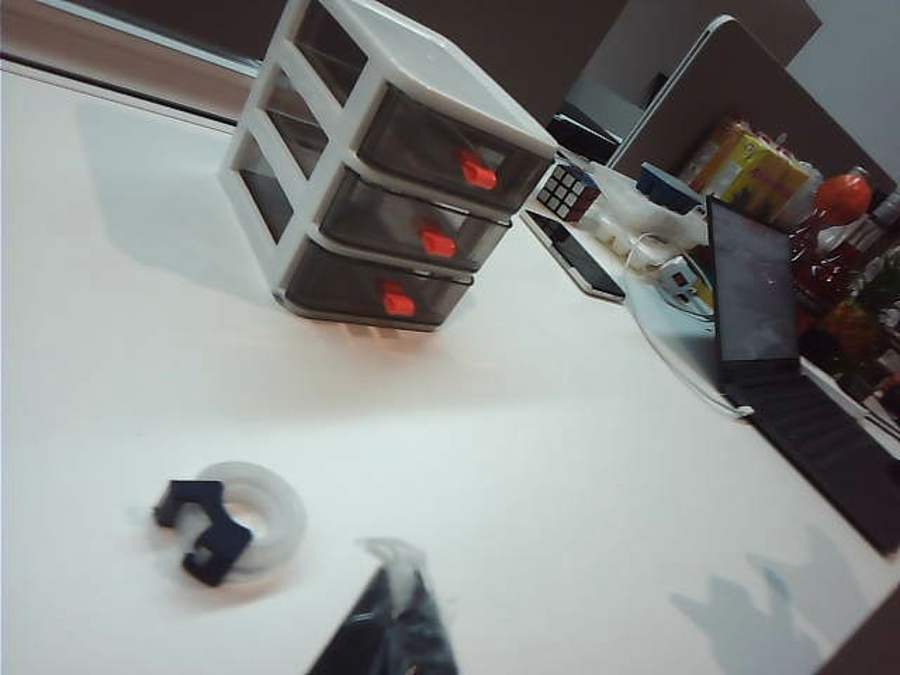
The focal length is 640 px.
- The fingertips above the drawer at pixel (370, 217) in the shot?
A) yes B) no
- B
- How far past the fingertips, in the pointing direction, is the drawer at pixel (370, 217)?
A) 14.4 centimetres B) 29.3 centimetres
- B
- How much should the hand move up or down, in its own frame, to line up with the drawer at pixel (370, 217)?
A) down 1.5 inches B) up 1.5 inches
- A
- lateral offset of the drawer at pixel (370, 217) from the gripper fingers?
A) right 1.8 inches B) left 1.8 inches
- B
